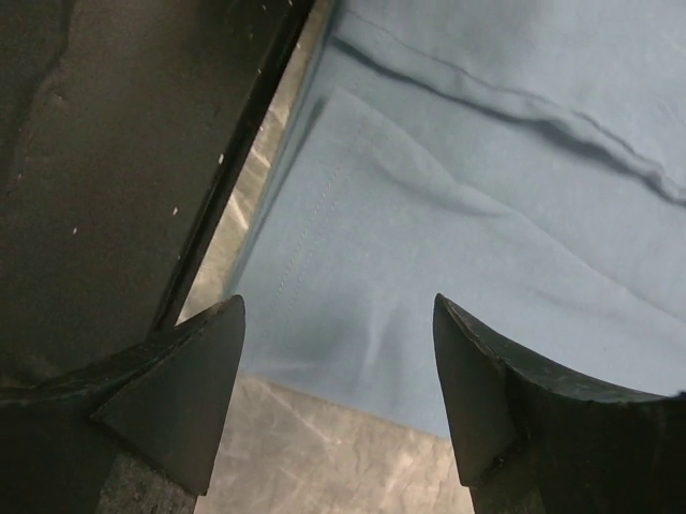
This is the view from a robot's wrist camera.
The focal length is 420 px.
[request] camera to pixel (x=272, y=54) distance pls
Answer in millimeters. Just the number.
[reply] 164
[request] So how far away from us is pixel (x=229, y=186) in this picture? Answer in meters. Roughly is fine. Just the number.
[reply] 0.17
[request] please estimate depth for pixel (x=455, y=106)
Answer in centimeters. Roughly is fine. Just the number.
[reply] 19
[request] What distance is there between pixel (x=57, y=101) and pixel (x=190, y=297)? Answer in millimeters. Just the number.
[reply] 85
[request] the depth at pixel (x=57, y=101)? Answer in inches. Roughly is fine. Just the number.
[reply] 6
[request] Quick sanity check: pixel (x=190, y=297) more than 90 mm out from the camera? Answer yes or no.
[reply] Yes.
